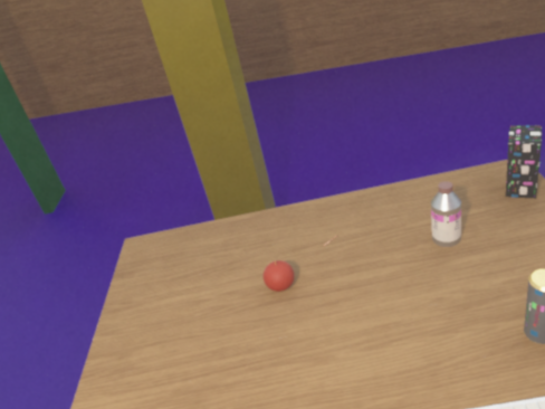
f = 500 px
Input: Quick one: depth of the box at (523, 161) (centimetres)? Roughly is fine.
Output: 113
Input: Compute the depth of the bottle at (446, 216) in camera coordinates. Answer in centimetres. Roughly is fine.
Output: 105
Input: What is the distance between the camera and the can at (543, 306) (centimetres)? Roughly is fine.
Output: 78
